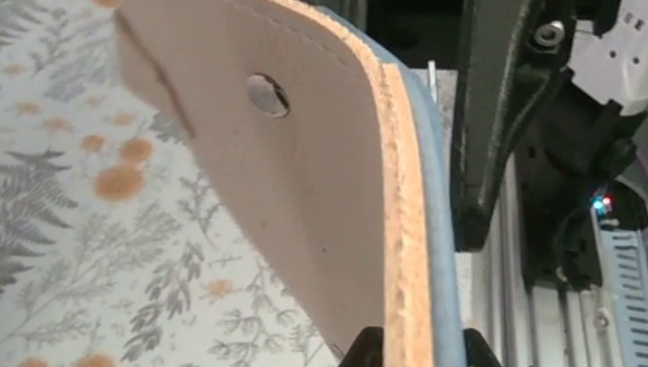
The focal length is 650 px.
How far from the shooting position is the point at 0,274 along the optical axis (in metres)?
0.531

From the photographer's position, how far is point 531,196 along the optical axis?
591 mm

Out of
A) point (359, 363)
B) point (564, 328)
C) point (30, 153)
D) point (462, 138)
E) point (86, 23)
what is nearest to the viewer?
point (359, 363)

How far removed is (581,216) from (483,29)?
0.529m

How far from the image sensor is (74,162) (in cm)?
60.8

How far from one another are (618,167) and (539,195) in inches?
3.64

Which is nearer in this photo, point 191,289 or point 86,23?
point 191,289

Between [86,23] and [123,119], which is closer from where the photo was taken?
[123,119]

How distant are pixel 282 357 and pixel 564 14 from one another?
0.402 metres

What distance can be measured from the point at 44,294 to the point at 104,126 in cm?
18.1

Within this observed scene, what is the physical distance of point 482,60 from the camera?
4.19 inches

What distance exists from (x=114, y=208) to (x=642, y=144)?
54.3 centimetres

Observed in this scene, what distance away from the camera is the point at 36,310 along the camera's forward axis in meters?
0.513

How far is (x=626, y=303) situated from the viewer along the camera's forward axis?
0.545 meters

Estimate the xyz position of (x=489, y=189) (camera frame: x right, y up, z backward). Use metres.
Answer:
(0.027, -0.001, -0.104)

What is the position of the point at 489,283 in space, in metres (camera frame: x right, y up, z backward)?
(0.143, -0.086, -0.554)

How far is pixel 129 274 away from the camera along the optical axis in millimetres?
538

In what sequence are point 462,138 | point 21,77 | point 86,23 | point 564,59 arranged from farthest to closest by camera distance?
1. point 86,23
2. point 21,77
3. point 564,59
4. point 462,138

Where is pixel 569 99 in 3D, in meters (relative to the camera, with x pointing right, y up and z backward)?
(0.200, 0.068, -0.506)

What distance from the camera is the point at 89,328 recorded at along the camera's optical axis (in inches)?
19.93

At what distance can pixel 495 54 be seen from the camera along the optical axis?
10.6cm

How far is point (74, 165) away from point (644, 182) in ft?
1.822

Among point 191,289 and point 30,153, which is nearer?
point 191,289
